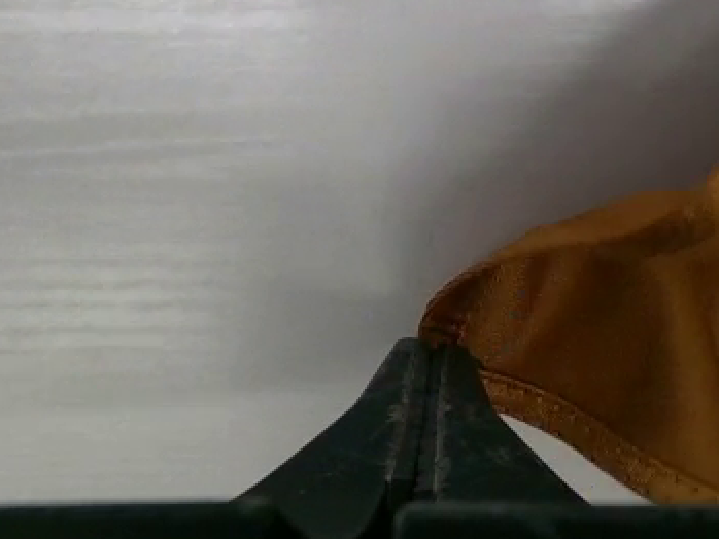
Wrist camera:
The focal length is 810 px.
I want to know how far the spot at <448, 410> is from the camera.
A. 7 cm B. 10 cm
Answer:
B
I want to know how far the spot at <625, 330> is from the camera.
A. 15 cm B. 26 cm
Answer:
A
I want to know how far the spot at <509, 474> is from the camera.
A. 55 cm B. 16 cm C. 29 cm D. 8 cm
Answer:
D
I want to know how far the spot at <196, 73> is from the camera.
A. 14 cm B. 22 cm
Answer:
A
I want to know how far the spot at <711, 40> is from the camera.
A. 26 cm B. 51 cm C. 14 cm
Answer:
C
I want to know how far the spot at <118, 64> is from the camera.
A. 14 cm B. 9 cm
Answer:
A
